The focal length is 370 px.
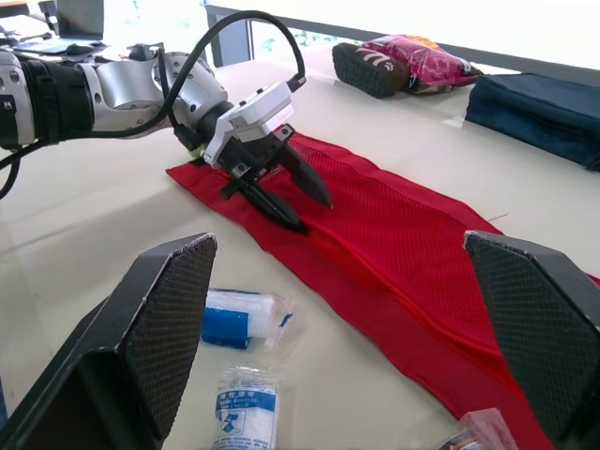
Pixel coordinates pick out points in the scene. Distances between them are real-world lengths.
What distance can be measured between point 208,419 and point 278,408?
0.138ft

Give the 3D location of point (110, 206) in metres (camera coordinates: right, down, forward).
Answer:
(-0.205, -0.016, 0.390)

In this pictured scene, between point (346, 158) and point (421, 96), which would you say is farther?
point (421, 96)

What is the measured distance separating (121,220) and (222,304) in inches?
7.22

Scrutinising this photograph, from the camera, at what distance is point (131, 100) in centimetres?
30.8

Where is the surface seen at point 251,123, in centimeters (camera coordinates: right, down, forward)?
(-3.9, -7.6, 28.4)

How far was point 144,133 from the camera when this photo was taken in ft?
1.104

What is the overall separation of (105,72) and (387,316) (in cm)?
29.9

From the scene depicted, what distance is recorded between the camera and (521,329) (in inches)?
2.99

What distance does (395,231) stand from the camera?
0.334 meters

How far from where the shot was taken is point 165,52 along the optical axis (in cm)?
32.9

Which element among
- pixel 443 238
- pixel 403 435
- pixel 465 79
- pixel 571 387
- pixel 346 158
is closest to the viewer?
pixel 571 387

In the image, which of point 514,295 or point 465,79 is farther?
point 465,79

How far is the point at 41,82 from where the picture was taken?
27.3cm

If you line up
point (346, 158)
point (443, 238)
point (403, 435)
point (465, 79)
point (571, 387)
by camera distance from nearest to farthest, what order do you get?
point (571, 387) → point (403, 435) → point (443, 238) → point (346, 158) → point (465, 79)

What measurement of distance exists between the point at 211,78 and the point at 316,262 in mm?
192

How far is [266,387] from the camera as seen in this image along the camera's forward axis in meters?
0.217

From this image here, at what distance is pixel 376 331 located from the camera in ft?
0.825

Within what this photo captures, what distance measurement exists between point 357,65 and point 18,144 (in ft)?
1.676

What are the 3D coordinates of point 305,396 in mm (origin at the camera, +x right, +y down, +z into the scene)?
(2, 106, 222)

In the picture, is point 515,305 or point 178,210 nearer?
point 515,305

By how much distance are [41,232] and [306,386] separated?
0.306 m

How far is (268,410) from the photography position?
0.668 feet
